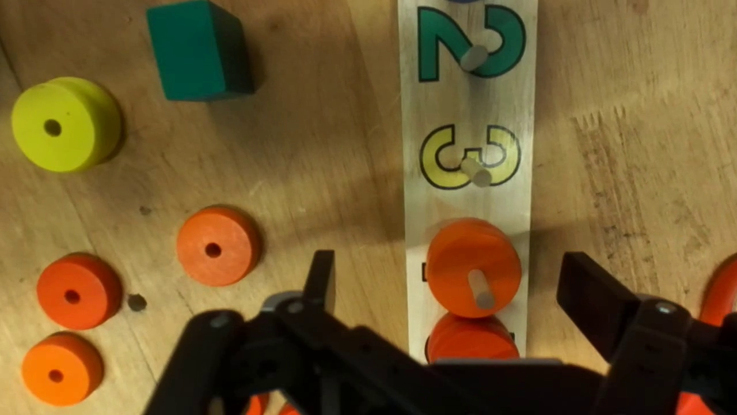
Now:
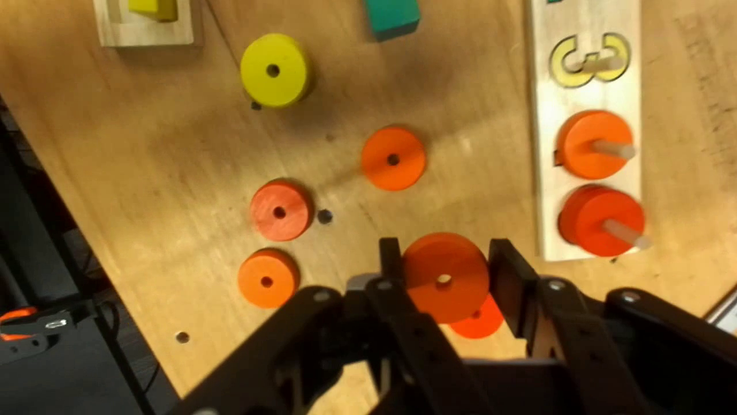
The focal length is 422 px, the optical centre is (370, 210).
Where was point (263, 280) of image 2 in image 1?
[52, 373]
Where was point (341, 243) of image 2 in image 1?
[157, 336]
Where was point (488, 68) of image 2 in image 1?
[341, 150]
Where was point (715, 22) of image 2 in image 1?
[620, 128]
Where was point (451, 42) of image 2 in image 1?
[297, 113]
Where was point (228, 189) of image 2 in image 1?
[18, 257]
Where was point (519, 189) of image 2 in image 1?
[373, 298]
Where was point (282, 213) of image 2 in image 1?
[80, 295]
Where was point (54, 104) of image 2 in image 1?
out of view
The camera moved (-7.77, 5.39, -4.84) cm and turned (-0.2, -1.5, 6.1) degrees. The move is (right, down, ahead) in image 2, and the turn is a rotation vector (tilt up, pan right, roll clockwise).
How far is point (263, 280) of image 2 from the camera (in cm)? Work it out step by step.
In image 1: (52, 373)
Lens distortion: small
With the camera's turn undone = (52, 373) rotated by (0.2, 1.5, -6.1) degrees = (88, 400)
Disparity in x = 88 - 263 = -175 px
Pixels from centre = 88 - 370 = -282 px
Depth = (focal length * move right - pixels from centre * move ahead) / disparity = (422 * (-7.77) - (-282) * (-4.84)) / (-175) = (-3278.94 - 1364.88) / (-175) = -4643.82 / (-175) = 26.5 cm
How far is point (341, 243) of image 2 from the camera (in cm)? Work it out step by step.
In image 1: (157, 336)
Lens distortion: small
With the camera's turn undone = (157, 336) rotated by (0.2, 1.5, -6.1) degrees = (185, 354)
Disparity in x = 185 - 341 = -156 px
Pixels from centre = 185 - 370 = -185 px
Depth = (focal length * move right - pixels from centre * move ahead) / disparity = (422 * (-7.77) - (-185) * (-4.84)) / (-156) = (-3278.94 - 895.4) / (-156) = -4174.34 / (-156) = 26.8 cm
